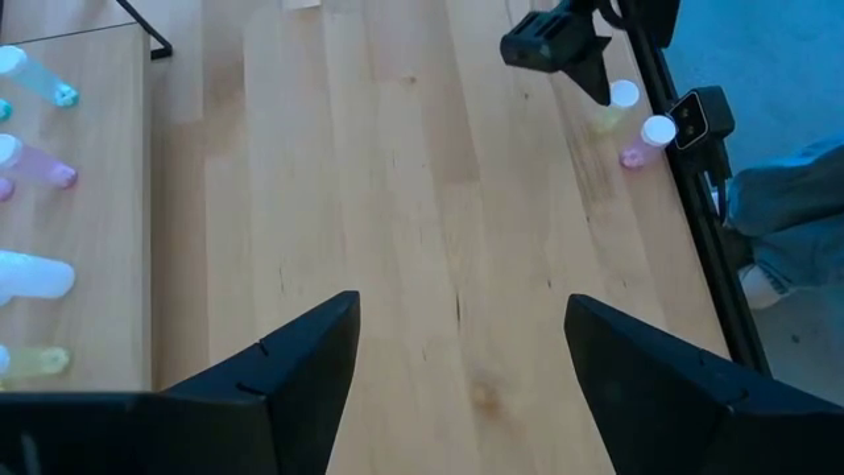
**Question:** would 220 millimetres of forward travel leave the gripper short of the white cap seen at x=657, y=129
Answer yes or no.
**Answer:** Yes.

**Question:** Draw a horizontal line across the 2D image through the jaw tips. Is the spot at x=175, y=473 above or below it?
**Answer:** In the 2D image, the spot at x=175, y=473 is below the jaw tips.

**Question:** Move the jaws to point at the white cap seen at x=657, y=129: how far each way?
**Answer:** You'd go 191 millimetres to the right and 20 millimetres up.

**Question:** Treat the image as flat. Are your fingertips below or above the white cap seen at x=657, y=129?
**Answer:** The fingertips appear below the white cap seen at x=657, y=129 in the image.

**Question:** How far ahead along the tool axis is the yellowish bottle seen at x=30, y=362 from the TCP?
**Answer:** 195 millimetres from the fingertips.

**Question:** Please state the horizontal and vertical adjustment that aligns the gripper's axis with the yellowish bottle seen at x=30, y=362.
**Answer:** Move 336 millimetres to the left and 157 millimetres down to align with the yellowish bottle seen at x=30, y=362.

